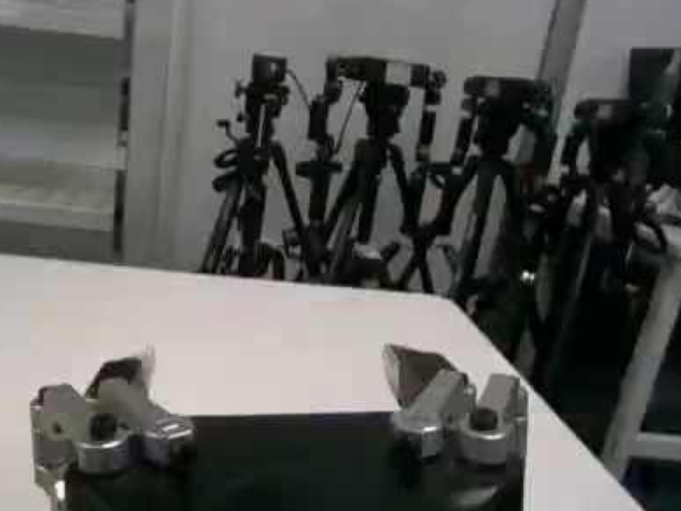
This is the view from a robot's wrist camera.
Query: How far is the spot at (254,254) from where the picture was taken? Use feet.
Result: 3.8
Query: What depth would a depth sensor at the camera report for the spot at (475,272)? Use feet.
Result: 4.5
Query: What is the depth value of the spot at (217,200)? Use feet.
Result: 5.3
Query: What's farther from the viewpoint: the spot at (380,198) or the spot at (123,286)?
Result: spot at (380,198)
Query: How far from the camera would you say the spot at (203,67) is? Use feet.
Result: 5.1
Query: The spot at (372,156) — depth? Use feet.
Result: 4.2
